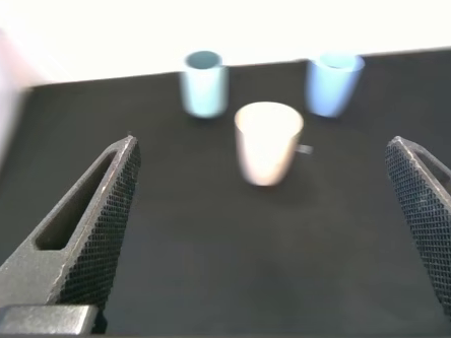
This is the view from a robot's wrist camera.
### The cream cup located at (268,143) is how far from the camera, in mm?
Somewhere near 413 millimeters.

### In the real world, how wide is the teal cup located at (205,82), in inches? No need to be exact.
Probably around 3 inches.

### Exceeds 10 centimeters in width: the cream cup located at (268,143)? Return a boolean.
False

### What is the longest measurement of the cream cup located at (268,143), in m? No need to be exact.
Somewhere around 0.12 meters.

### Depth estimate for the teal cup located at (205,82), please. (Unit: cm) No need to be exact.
The camera is 54 centimeters from the teal cup located at (205,82).

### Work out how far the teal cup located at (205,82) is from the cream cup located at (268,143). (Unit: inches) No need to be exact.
Around 7 inches, point to point.

